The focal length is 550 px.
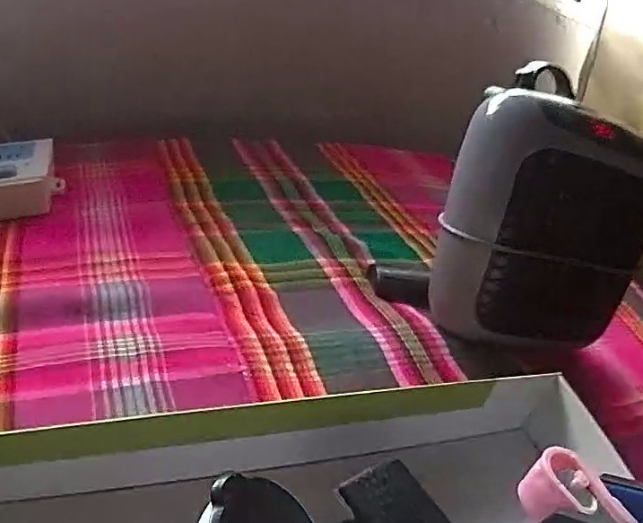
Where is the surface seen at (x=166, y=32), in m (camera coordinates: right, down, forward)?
(-0.127, -0.209, 0.448)

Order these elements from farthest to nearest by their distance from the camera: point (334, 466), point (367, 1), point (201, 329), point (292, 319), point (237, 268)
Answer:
point (367, 1) > point (237, 268) > point (292, 319) > point (201, 329) > point (334, 466)

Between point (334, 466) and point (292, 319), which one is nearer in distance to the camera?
point (334, 466)

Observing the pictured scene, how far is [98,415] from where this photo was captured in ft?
0.632

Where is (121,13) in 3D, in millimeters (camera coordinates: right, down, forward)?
(-159, -224, 424)

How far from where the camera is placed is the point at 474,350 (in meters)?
0.280

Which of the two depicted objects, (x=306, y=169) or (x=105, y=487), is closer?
(x=105, y=487)

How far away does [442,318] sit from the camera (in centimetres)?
27.6

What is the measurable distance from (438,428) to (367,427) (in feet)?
0.110

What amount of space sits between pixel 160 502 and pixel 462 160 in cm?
19.4

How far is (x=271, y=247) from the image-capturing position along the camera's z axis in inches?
12.84

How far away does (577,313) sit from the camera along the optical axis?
10.70 inches

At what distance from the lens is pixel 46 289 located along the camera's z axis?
9.94 inches

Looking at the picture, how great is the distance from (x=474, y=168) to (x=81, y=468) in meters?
0.201

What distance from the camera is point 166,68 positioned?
46.2 cm

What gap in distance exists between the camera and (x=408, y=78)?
562 mm

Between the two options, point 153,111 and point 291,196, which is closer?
point 291,196

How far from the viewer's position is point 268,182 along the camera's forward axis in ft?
1.339

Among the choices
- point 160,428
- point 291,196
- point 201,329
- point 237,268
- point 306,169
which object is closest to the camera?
point 160,428

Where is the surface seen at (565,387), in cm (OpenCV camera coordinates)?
(10.5, 4.8, 21.6)

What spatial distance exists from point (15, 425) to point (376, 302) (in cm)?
19.2

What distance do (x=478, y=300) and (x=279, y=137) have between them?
0.296 metres

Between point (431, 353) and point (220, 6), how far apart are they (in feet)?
1.189
